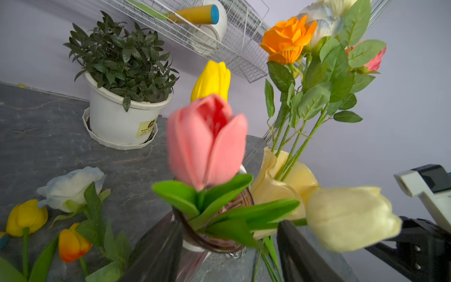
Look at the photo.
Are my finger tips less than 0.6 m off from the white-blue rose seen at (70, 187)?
Yep.
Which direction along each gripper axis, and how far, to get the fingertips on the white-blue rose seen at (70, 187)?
Left 0.229 m, down 0.075 m, forward 0.113 m.
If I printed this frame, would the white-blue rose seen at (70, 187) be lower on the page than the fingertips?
Nope.
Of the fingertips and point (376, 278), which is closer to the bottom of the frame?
Point (376, 278).
